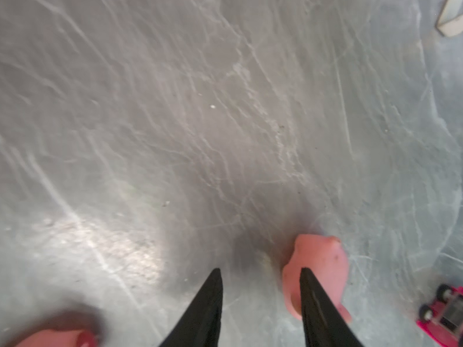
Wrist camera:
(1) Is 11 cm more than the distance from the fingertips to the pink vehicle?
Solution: no
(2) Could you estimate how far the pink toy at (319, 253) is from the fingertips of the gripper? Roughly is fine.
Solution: The Euclidean distance from the gripper fingertips to the pink toy at (319, 253) is 4 cm.
